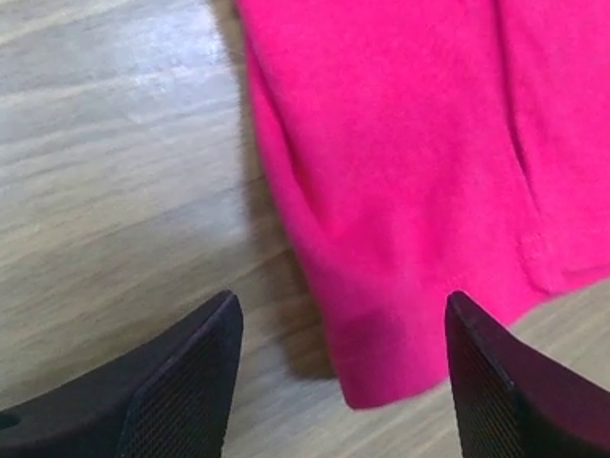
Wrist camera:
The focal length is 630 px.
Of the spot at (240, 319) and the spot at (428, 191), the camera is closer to the spot at (240, 319).
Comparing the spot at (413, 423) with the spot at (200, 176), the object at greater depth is the spot at (413, 423).
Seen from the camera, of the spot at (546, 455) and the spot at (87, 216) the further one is the spot at (87, 216).
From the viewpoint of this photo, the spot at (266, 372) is 18.4 cm away.
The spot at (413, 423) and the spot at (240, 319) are 8.9 cm apart.
